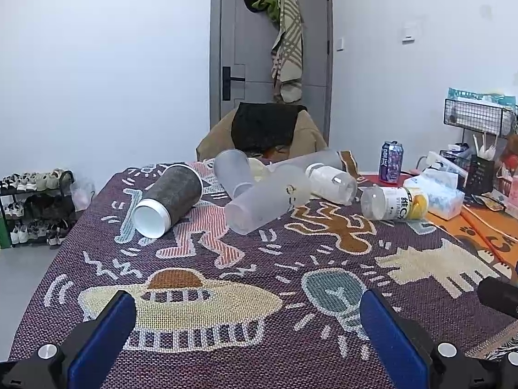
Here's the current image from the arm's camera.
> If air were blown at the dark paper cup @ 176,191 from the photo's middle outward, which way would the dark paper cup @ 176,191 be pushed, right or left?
left
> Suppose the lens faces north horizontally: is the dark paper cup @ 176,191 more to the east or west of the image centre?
west
